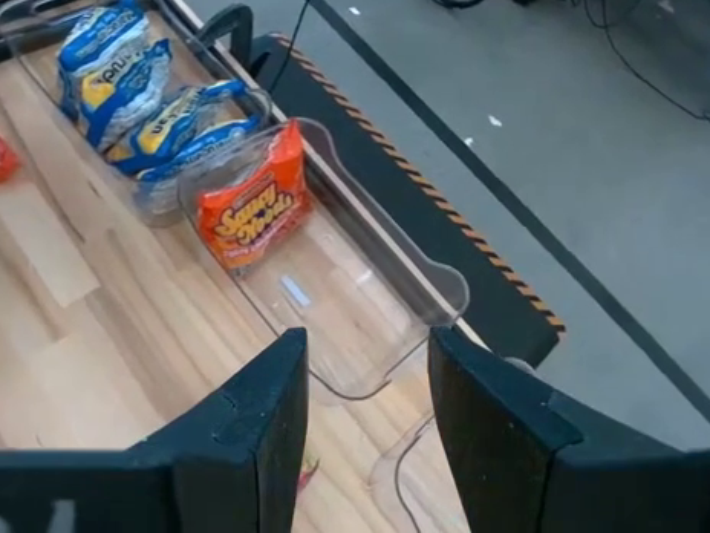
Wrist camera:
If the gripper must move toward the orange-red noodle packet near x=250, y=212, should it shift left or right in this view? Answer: left
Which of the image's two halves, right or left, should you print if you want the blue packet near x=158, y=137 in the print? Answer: left
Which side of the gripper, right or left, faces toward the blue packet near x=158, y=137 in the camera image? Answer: left
